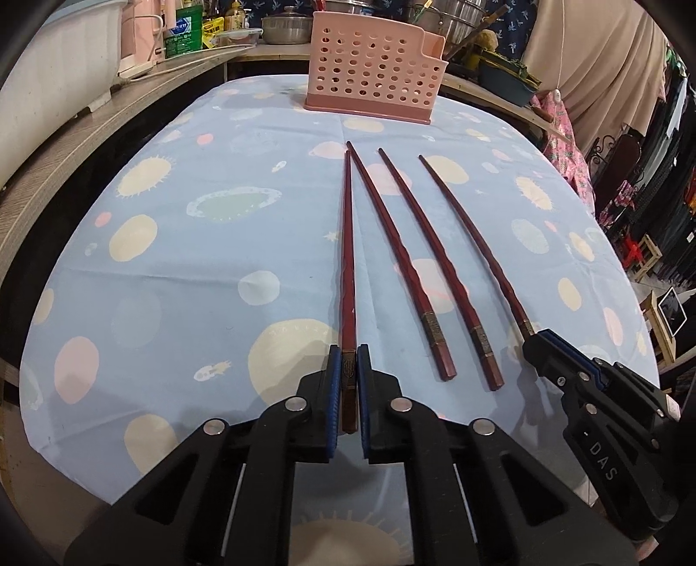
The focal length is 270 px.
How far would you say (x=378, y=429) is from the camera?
68mm

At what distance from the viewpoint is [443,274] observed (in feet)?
0.57

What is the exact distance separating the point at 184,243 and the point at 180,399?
10.5cm

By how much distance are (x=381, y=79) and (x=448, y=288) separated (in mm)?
289

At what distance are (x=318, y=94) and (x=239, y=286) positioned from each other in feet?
0.96

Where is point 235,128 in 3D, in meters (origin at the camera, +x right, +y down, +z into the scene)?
(-0.133, -0.180, 0.255)

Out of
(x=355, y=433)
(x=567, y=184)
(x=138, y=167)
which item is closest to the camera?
(x=355, y=433)

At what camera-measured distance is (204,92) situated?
0.39 metres

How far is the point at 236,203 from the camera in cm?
18.4

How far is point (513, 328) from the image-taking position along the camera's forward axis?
0.16 m

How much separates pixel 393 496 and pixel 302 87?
53.4cm

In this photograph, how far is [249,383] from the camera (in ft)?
0.39

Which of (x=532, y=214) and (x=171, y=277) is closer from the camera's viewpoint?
(x=171, y=277)

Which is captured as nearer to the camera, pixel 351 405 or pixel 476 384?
pixel 351 405

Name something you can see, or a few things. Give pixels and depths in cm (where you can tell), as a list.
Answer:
- blue patterned tablecloth (182,270): 14.6 cm
- wooden counter (57,173)
- pink perforated utensil basket (373,65): 25.6 cm

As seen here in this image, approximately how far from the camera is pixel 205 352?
0.12 metres

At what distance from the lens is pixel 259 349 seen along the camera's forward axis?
12.9 cm

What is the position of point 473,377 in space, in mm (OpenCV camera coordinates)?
(71, 54, 134)
